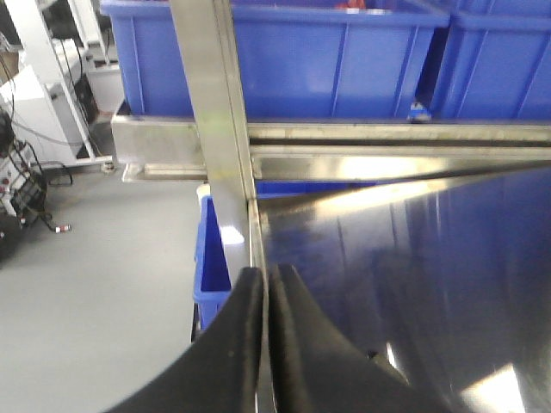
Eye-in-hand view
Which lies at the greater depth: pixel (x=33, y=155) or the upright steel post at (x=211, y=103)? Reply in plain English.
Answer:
Pixel (x=33, y=155) lies farther out.
